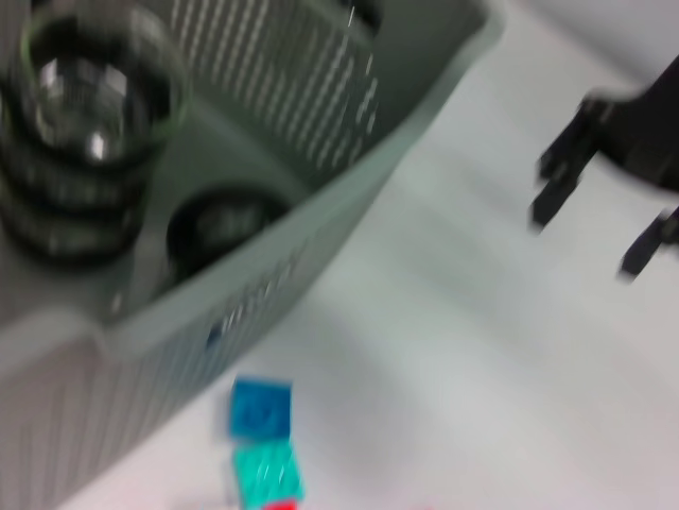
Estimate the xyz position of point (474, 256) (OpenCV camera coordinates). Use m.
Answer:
(0.109, -0.002, 0.495)

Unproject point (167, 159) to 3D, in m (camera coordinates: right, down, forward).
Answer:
(-0.113, -0.068, 0.442)

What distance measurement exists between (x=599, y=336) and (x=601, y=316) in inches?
0.85

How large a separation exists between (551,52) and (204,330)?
0.65 m

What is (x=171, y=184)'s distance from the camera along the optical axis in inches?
16.92

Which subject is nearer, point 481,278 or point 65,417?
point 65,417

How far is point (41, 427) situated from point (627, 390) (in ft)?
1.33

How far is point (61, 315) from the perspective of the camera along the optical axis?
14.3cm

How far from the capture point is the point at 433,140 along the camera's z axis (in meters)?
0.57

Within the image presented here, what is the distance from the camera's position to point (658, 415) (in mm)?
463

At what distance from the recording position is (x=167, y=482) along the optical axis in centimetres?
31.7

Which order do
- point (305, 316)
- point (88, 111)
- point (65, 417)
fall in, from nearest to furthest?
point (65, 417)
point (88, 111)
point (305, 316)

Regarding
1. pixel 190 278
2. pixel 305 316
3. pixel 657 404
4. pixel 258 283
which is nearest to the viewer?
pixel 258 283

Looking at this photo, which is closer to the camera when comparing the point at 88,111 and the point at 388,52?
the point at 88,111

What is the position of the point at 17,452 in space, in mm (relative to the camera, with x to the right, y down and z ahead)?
(-93, 57, 193)

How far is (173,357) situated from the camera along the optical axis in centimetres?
24.2

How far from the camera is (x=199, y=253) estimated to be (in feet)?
1.10

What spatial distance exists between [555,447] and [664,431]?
100 mm

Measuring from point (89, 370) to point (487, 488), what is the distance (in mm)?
270

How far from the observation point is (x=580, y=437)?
426 mm

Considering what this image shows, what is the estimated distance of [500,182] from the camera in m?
0.56

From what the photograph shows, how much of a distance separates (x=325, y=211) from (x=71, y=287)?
0.18 meters
